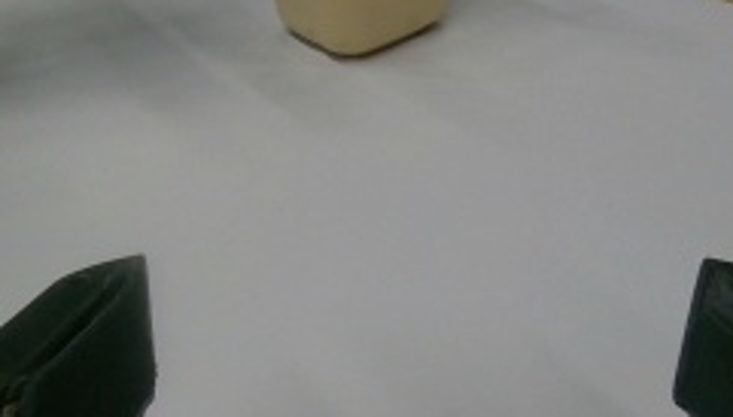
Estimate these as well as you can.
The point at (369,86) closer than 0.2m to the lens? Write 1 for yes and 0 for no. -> 0
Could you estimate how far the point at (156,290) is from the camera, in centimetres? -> 25.3cm
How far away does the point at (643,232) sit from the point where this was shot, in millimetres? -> 251mm
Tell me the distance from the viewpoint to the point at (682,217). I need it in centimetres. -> 25.6cm
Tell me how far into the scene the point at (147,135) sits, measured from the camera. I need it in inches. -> 13.5in
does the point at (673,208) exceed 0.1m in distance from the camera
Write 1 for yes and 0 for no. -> 1
